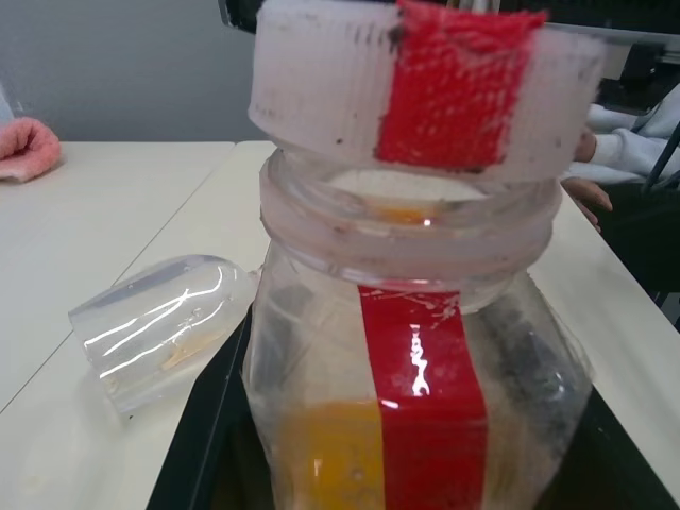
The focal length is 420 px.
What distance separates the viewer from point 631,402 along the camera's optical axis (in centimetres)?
23.0

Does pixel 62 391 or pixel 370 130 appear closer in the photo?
pixel 370 130

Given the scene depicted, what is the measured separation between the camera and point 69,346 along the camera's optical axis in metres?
0.27

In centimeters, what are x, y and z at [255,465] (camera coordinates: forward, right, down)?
(6.2, -1.3, 3.2)

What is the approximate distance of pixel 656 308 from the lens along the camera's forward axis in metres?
0.29

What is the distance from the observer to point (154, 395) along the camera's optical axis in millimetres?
220

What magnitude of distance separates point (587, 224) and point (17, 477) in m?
0.47

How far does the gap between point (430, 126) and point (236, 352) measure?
0.05 metres

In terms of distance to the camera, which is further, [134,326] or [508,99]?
[134,326]

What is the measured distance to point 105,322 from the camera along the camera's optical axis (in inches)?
8.17

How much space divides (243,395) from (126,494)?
0.18 m

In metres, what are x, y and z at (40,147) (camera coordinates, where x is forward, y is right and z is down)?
(0.544, -0.402, -0.145)

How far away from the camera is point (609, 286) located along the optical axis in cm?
31.4

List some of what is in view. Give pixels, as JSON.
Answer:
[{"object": "wine glass", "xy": [159, 339]}, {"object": "orange drink", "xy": [328, 456]}]

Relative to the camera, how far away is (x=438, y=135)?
0.230ft

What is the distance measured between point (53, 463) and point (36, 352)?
0.09 meters

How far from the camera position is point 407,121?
6.8cm
